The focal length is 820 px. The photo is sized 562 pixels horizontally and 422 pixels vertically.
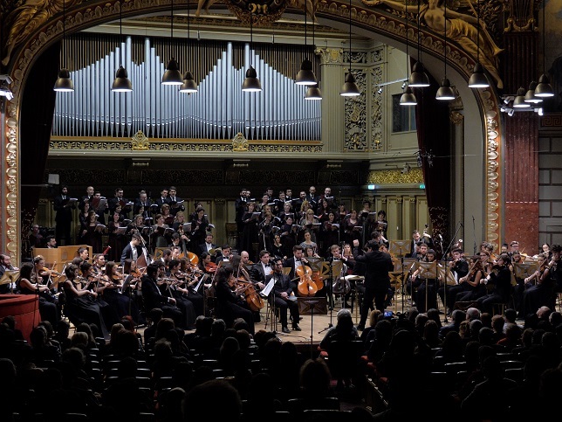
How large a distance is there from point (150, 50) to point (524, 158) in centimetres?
990

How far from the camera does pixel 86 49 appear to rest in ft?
67.4

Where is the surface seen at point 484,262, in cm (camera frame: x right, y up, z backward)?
(362, -92, -1446)

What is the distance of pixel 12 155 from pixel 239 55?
8832 mm

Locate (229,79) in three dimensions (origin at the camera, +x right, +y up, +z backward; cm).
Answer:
(-139, 350, -2186)

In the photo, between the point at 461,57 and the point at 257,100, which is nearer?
the point at 461,57

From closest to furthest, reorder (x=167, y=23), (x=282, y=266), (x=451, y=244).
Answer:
(x=282, y=266), (x=451, y=244), (x=167, y=23)

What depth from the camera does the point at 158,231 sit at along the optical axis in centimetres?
1817

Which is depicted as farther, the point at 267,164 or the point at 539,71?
the point at 267,164

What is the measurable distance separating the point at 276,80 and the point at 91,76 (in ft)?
16.2

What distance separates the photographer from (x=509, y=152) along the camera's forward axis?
55.7ft

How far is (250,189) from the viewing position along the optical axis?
74.1ft

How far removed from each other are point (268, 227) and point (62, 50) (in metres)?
6.99

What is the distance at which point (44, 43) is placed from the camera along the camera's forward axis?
15.1 m

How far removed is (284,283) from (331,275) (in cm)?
84

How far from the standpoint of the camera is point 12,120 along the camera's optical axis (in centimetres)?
1468

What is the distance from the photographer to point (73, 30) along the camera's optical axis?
15.3 meters

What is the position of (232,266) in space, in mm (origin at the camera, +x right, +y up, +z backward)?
(-816, -942, -13803)

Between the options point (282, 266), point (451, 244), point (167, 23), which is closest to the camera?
point (282, 266)

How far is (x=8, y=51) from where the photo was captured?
1453 centimetres

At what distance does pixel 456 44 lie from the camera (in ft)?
55.4

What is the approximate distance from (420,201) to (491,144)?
4148 mm
